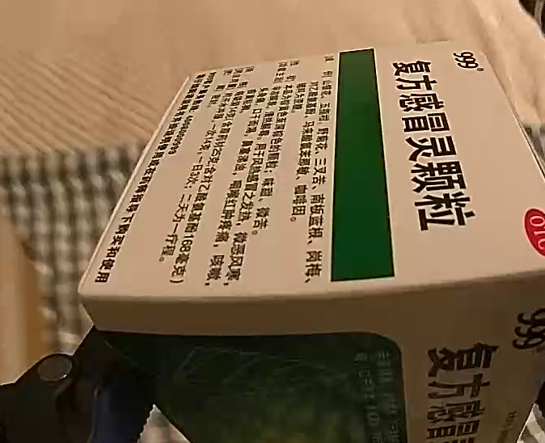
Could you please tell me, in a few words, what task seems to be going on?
Handling a medicine box

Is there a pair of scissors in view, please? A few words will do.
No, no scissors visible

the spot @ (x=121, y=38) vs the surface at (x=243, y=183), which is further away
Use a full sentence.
For the spot @ (x=121, y=38) versus the surface at (x=243, y=183), the deeper object is the spot @ (x=121, y=38).

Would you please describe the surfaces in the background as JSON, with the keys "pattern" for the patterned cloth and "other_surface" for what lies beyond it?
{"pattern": "checked, dark and light", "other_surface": "plain beige or cream"}

